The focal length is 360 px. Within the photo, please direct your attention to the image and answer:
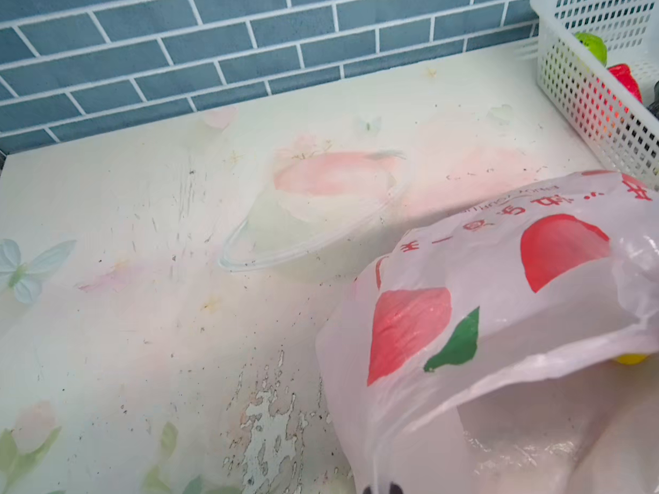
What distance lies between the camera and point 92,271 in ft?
1.536

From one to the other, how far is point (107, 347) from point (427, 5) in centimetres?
61.3

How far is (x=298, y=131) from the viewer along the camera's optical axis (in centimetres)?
54.6

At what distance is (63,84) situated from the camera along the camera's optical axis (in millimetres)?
560

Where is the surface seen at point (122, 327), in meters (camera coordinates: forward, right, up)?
(0.421, -0.219, -0.084)

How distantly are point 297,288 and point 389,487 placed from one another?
33.3 centimetres

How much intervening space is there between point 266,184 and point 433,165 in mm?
223

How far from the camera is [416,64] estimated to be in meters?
0.598

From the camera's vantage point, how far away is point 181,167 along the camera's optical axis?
54.7 cm

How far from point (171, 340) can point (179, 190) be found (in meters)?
0.204

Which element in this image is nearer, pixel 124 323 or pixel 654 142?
pixel 654 142

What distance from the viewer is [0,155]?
2.028 ft

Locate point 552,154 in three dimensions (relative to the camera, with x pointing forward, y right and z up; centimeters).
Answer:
(45.2, 29.6, 11.4)

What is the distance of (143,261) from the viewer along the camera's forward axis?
1.526 feet

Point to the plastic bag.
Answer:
(521, 297)

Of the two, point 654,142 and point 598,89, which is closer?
point 654,142

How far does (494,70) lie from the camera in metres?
0.566
